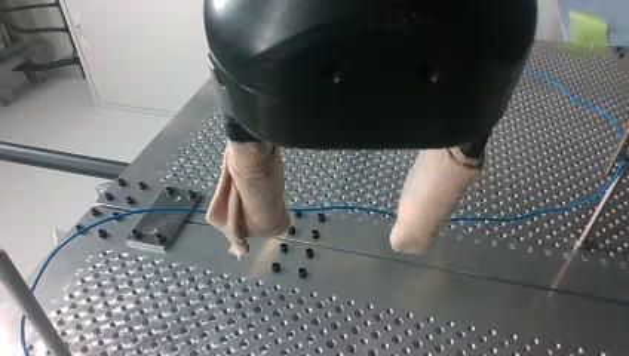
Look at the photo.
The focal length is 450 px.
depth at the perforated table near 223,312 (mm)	455
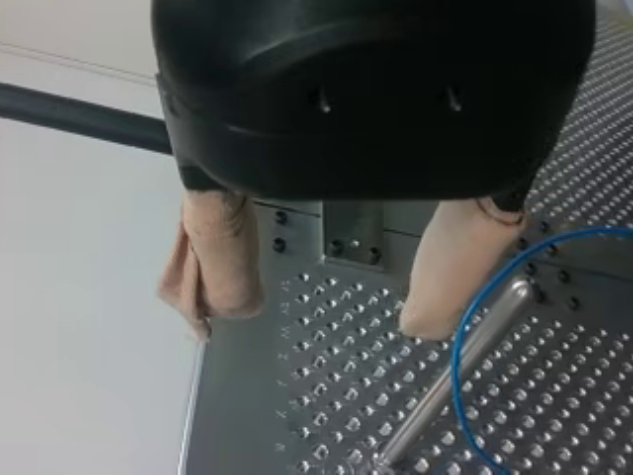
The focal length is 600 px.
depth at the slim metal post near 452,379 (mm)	269
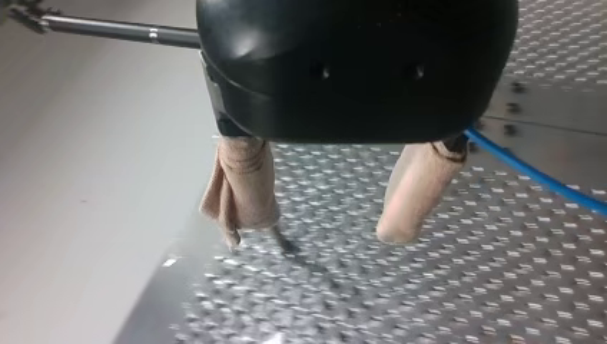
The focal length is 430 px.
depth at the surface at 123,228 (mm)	456
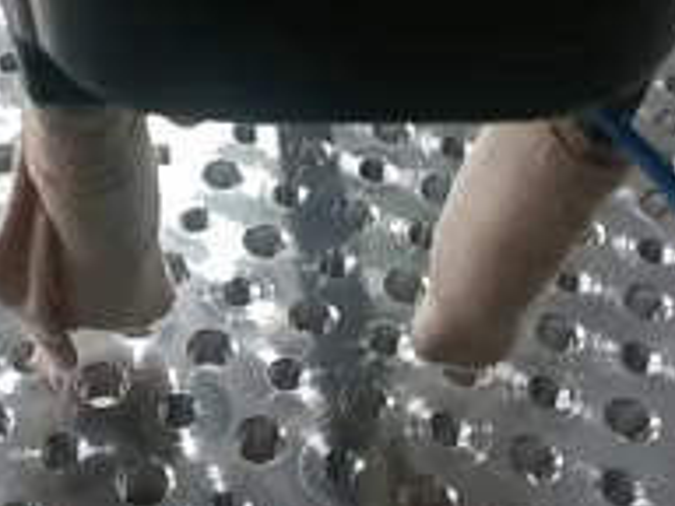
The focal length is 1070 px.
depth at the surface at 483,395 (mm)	187
